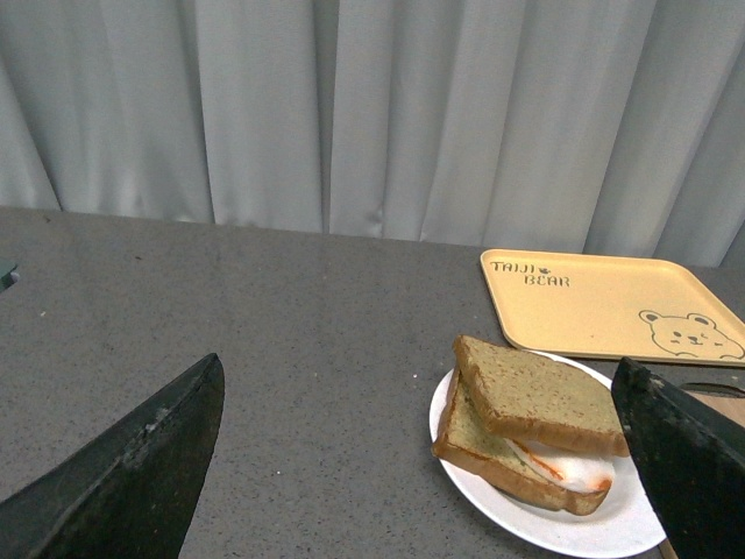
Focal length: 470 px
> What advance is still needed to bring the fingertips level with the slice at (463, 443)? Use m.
Around 0.169 m forward.
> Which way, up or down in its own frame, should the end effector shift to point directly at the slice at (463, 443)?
Move the gripper down.
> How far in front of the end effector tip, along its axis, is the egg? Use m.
Looks like 0.154 m.
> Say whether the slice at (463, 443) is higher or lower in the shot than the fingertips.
The slice at (463, 443) is lower in the shot.
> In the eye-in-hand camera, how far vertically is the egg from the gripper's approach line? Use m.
You need 0.231 m down.
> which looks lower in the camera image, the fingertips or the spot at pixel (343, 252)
In the camera image, the fingertips appear lower than the spot at pixel (343, 252).
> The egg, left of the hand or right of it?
For the egg, it's right.
